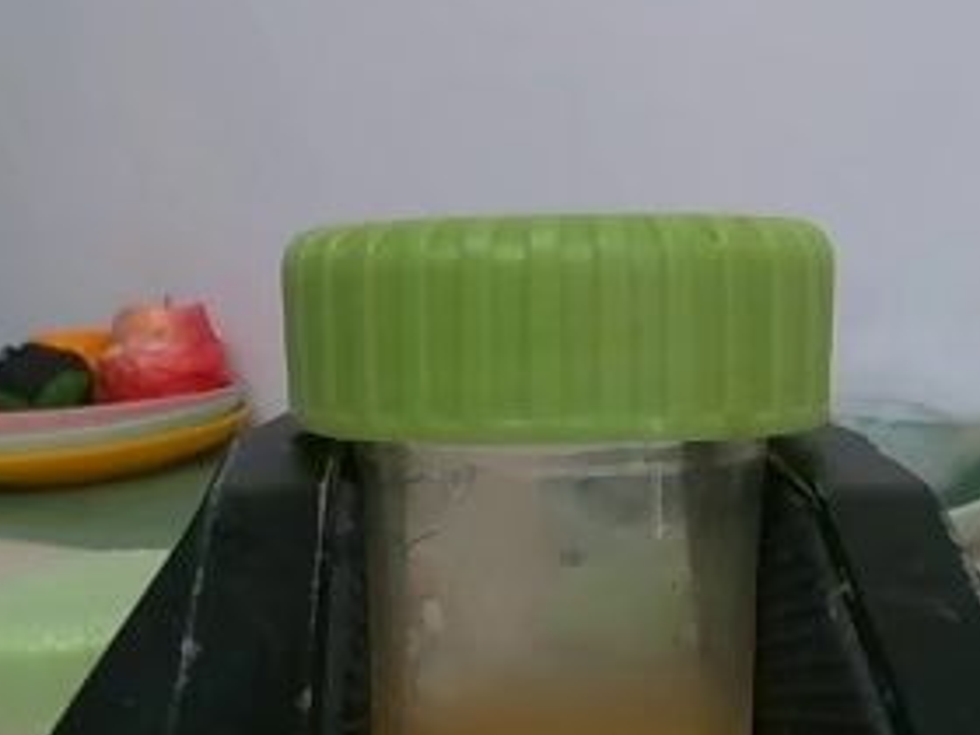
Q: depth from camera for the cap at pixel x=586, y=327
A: Approximately 7.4 cm.
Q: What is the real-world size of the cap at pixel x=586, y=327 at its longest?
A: I'd put the cap at pixel x=586, y=327 at 3.2 cm.
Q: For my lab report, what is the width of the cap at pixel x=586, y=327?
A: 1.2 cm or so.
